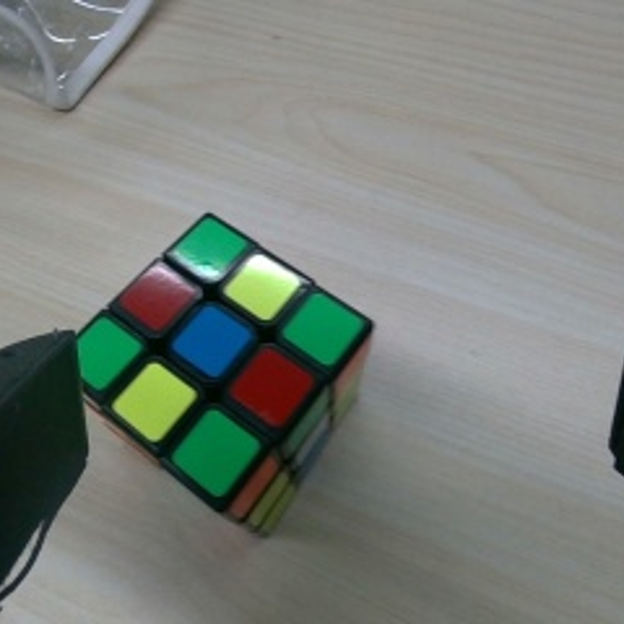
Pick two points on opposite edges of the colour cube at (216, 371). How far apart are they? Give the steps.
Physical size ≈ 5.5 cm
Edge pixels: (156, 460), (288, 266)
Size in the image = sqrt((288 - 156)^2 + (460 - 266)^2) = 235 px
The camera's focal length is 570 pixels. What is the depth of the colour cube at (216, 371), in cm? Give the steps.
Depth = focal length * physical size / size in the image = 570 * 5.5 / 235 = 13.3 cm
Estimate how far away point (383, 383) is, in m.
0.186
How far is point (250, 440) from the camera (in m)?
0.121
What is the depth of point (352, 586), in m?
0.158
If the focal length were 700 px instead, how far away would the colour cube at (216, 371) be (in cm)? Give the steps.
Depth = focal length * physical size / size in the image = 700 * 5.5 / 235 = 16.4 cm
